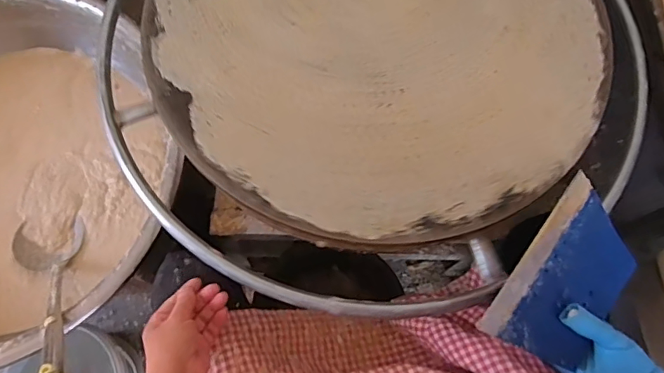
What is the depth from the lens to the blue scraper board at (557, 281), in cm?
50.0
